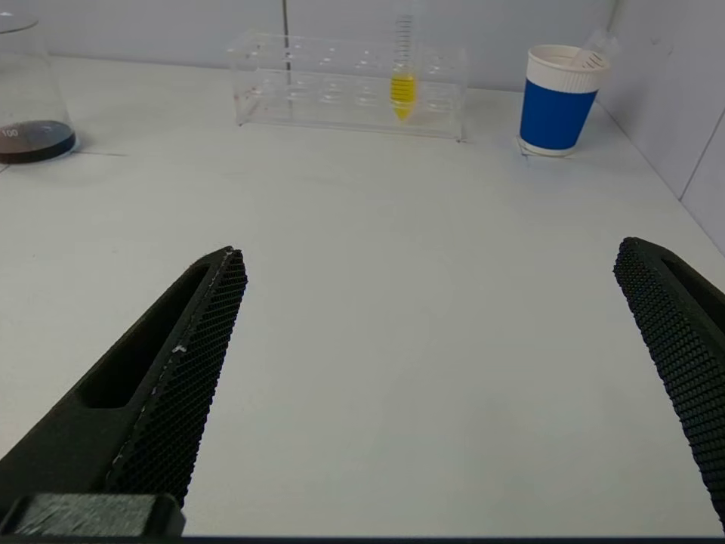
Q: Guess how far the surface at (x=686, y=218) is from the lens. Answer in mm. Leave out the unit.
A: 407
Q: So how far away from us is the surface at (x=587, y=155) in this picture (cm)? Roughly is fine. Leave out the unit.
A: 50
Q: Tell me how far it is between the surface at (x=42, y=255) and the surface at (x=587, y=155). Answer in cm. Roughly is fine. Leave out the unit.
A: 49
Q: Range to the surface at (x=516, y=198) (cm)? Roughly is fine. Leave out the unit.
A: 42
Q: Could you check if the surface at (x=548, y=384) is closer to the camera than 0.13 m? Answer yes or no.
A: no
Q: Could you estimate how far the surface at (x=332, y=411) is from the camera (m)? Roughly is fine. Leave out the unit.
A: 0.25
